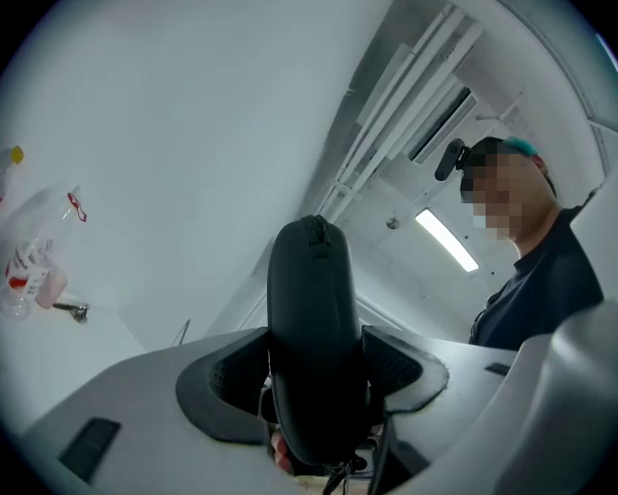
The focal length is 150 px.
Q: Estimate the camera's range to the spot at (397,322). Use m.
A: 2.10 meters.
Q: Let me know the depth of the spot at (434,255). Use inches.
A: 92 inches.
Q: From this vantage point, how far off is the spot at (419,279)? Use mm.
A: 2884 millimeters.
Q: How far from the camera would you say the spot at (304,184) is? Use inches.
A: 72 inches.
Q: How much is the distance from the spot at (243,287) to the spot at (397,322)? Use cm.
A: 242 centimeters.
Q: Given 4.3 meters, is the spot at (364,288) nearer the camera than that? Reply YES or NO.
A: YES.
